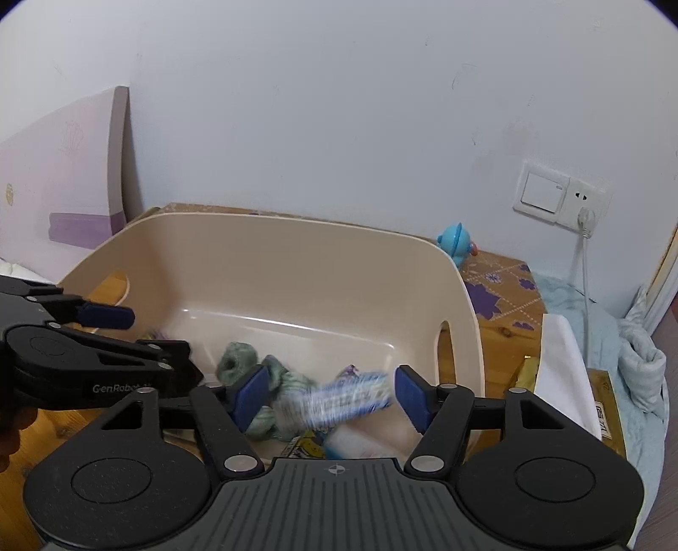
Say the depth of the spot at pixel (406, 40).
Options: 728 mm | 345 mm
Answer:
345 mm
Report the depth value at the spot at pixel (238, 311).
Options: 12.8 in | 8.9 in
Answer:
12.8 in
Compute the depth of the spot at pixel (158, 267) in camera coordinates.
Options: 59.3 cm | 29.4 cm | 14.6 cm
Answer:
29.4 cm
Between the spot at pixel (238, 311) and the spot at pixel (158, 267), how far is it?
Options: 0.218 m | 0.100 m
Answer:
0.100 m
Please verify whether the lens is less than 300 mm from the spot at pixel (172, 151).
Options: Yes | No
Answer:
No
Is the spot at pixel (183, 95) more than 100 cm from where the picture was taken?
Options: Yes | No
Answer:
No
